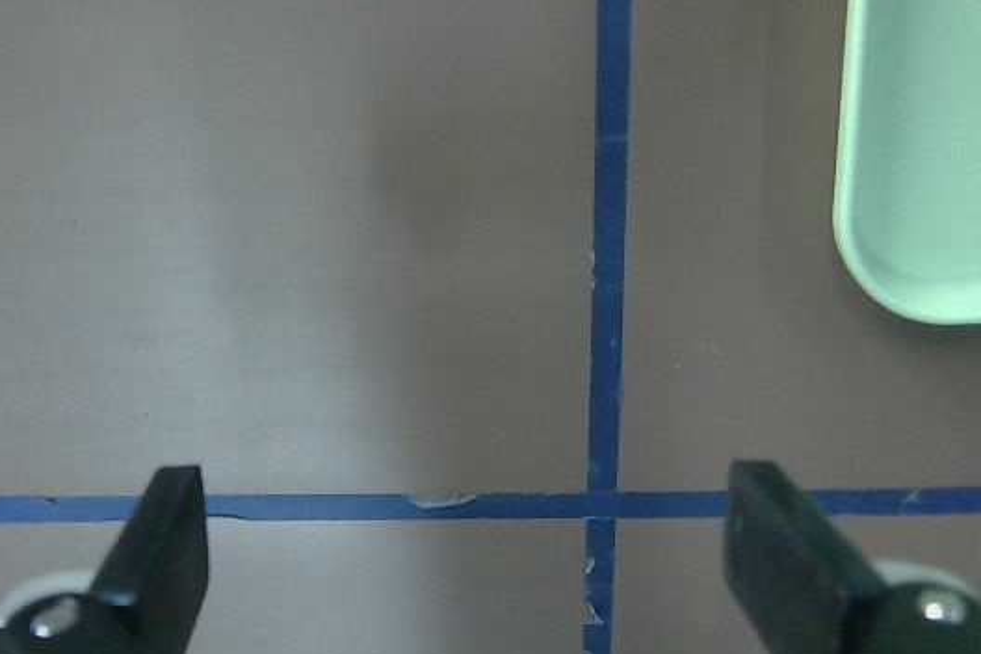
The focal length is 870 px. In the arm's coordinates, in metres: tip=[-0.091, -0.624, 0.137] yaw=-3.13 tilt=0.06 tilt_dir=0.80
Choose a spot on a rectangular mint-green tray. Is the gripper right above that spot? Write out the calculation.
Rectangular mint-green tray: at (909, 156)
Going straight down, the gripper lands at: (462, 308)
Offset right in the picture ≈ 0.128 m
Offset up in the picture ≈ 0.047 m
Picture right, in the arm's axes = (cos(yaw), sin(yaw)) = (cos(-3.13), sin(-3.13)) = (-1.000, -0.012)
Picture up, in the arm's axes = (-sin(yaw), cos(yaw)) = (0.012, -1.000)
Move = offset right · picture right + offset up · picture up = 0.128 · (-1.000, -0.012) + 0.047 · (0.012, -1.000) = (-0.127, -0.049) m
Goal = tip + move = (-0.091, -0.624) + (-0.127, -0.049) = (-0.218, -0.673) m
Length of the move = √((-0.127)² + (-0.049)²) = 0.136 m
Lined up (within 0.02 m)? 0.136 ≥ 0.02, so no
